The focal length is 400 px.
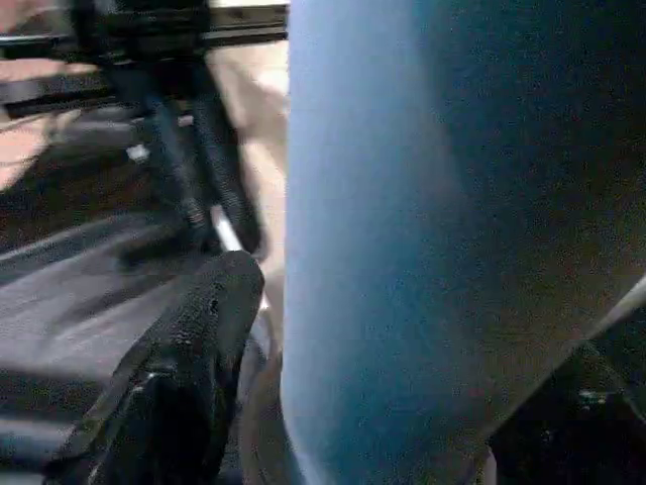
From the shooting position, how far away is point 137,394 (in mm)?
57

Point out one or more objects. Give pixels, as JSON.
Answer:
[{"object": "leg", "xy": [433, 222]}]
